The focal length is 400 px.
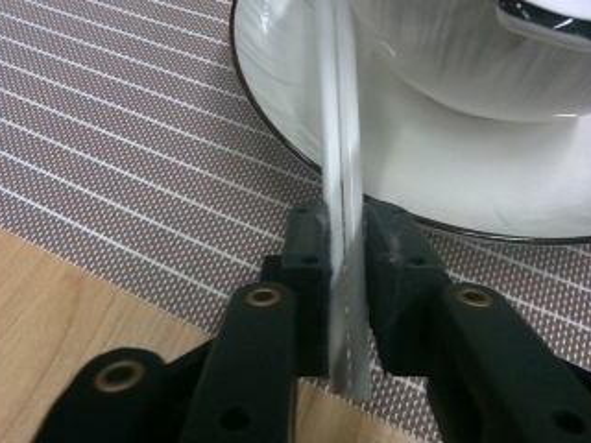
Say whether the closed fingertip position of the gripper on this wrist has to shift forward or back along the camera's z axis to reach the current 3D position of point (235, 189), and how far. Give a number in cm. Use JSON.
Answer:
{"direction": "forward", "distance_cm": 3.8}

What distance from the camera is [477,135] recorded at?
5.64 inches

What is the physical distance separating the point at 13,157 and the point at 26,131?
0.51 inches

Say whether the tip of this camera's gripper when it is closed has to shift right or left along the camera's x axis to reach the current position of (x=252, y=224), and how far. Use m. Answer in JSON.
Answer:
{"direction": "left", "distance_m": 0.029}

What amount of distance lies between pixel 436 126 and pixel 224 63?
9.6cm

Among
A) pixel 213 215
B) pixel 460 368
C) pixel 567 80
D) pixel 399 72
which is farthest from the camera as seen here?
pixel 213 215

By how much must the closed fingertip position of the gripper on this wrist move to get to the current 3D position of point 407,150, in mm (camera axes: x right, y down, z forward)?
(26, -28, 31)

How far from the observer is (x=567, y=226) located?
0.361 ft

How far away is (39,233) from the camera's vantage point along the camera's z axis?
14.6 cm

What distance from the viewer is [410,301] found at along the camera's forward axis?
0.242ft

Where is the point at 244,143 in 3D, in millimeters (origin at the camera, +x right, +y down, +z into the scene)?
(-20, -31, 158)

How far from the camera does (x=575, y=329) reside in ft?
0.396

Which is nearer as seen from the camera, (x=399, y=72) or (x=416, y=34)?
(x=416, y=34)

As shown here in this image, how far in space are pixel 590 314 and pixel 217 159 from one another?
0.138 meters

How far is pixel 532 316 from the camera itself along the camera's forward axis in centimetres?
12.3

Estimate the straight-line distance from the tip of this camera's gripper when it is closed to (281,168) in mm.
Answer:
50

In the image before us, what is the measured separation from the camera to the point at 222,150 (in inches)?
6.19

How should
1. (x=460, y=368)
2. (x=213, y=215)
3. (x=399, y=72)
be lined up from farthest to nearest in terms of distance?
(x=213, y=215)
(x=399, y=72)
(x=460, y=368)

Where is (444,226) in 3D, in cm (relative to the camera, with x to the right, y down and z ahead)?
(3.8, 0.1, 10.2)

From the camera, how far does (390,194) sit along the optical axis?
132mm

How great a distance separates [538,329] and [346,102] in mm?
92

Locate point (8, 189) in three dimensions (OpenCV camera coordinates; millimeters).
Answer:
(-109, -12, 155)

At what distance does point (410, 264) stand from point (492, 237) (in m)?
0.039

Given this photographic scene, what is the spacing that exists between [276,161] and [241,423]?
11.4cm

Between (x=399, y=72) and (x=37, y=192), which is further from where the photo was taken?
(x=37, y=192)

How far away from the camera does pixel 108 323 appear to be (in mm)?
130
